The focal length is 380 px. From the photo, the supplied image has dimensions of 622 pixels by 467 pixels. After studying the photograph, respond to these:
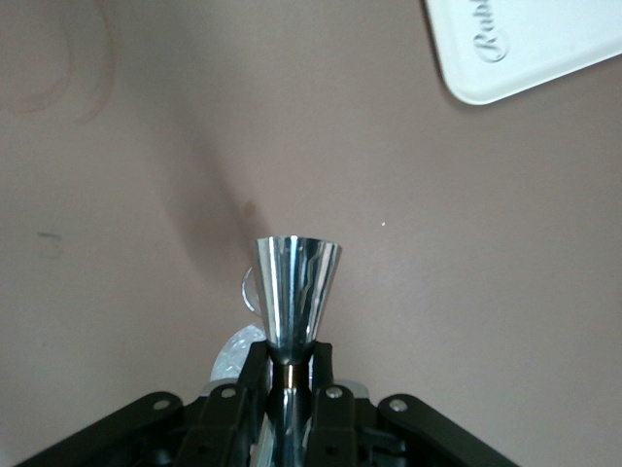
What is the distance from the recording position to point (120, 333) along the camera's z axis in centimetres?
38.5

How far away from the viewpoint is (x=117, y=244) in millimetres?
355

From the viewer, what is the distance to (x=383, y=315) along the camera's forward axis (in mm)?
398

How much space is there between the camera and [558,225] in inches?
14.86

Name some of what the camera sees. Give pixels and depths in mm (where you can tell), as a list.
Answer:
- glass [231,354]
- jigger [296,283]: 156 mm

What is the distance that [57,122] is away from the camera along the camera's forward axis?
319 mm

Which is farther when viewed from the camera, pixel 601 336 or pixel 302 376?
pixel 601 336

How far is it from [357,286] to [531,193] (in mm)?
193

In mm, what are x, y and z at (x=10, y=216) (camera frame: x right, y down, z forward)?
(-277, -19, 341)

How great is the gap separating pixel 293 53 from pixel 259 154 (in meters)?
0.089

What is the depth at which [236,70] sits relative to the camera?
31.5cm

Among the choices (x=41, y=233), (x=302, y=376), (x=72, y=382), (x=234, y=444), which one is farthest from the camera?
(x=72, y=382)

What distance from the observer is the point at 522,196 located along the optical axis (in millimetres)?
365

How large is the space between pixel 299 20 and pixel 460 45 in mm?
137

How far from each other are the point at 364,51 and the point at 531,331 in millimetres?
343

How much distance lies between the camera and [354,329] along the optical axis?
0.401m

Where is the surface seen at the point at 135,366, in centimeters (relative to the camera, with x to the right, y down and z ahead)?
(-19.0, 13.7, 39.8)

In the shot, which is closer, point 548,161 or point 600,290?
point 548,161
